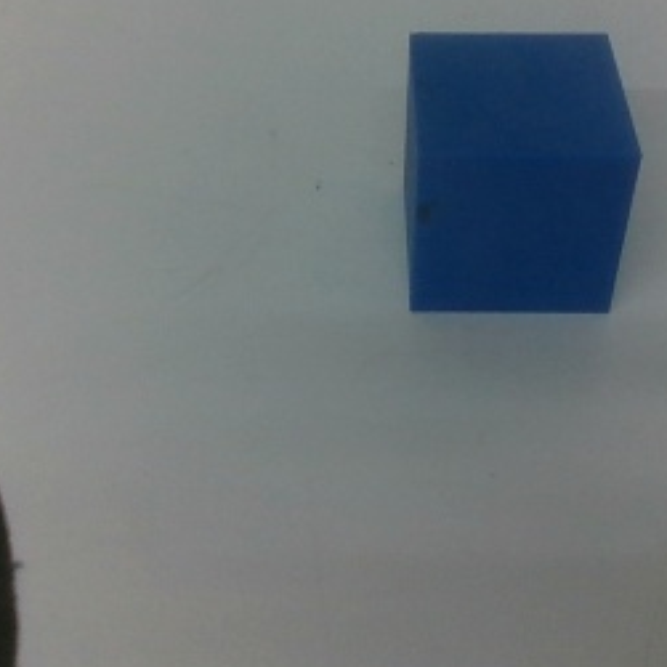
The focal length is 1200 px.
The breadth of the blue cube at <522, 174> is about 2 in.
The distance from the camera to the blue cube at <522, 174> is 10 in.
